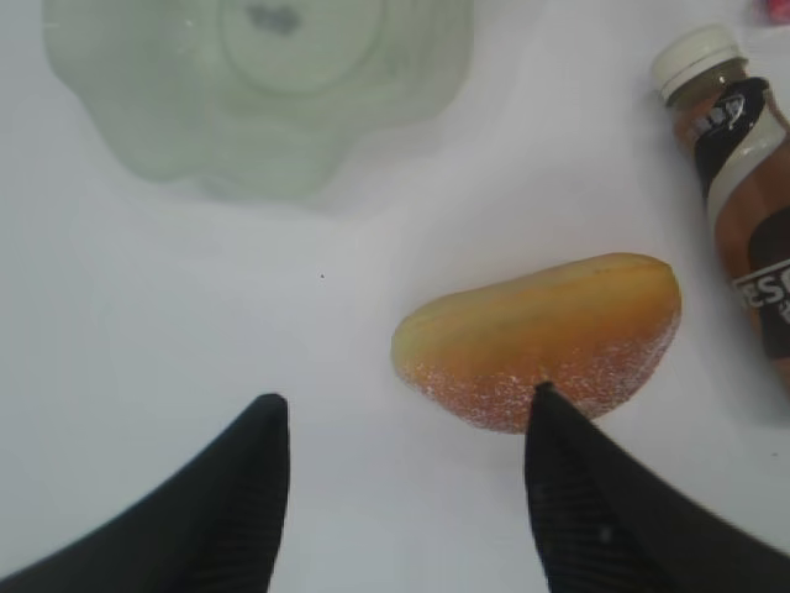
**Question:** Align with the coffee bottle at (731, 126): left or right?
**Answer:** Right.

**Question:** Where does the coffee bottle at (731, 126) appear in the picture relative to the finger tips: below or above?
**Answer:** Above.

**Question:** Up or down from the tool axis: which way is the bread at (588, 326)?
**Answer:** Down.

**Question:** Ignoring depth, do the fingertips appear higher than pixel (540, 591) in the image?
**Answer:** Yes.

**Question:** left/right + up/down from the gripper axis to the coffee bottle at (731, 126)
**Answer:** 12.3 centimeters to the right; 4.3 centimeters up.

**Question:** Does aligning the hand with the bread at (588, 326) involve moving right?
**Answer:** Yes.

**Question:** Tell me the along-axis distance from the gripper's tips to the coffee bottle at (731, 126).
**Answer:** Around 13.5 centimeters.

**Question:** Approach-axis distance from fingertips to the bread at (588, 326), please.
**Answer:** Around 9.7 centimeters.

